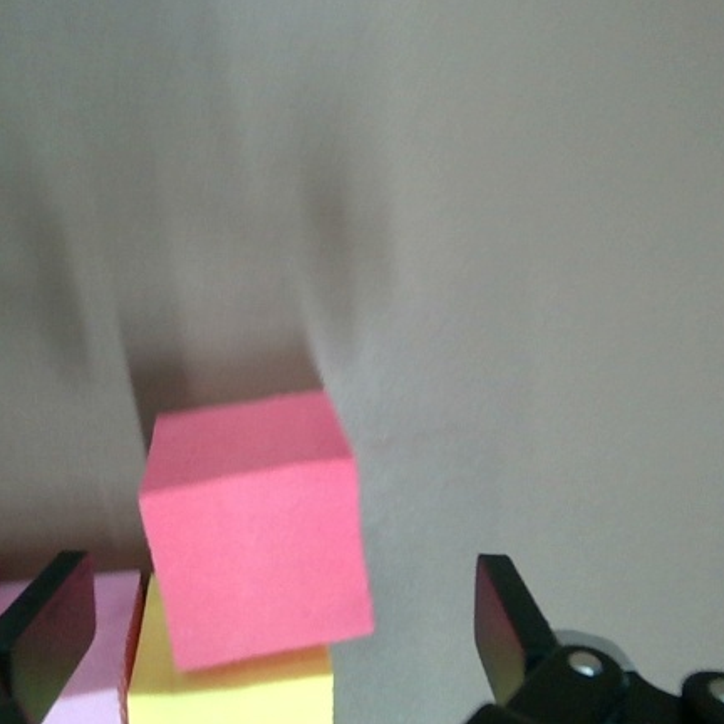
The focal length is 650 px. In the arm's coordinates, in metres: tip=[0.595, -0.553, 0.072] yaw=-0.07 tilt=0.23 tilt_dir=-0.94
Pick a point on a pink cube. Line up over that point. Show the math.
Pink cube: pixel (250, 515)
Spot straight below the gripper: (281, 568)
Gap right in the image ~ -0.007 m
Gap up in the image ~ 0.018 m
Image right, in the arm's axes = (cos(yaw), sin(yaw)) = (cos(-0.07), sin(-0.07)) = (0.998, -0.070)
Image up, in the arm's axes = (-sin(yaw), cos(yaw)) = (0.070, 0.998)
Move = gap right * image right + gap up * image up = -0.007 * (0.998, -0.070) + 0.018 * (0.070, 0.998) = (-0.006, 0.018) m
Target = tip + move = (0.595, -0.553) + (-0.006, 0.018) = (0.589, -0.535) m
Length of the move = sqrt((-0.006)**2 + 0.018**2) = 0.019 m
Lined up before moving (within 0.02 m)? 0.019 < 0.02, so yes
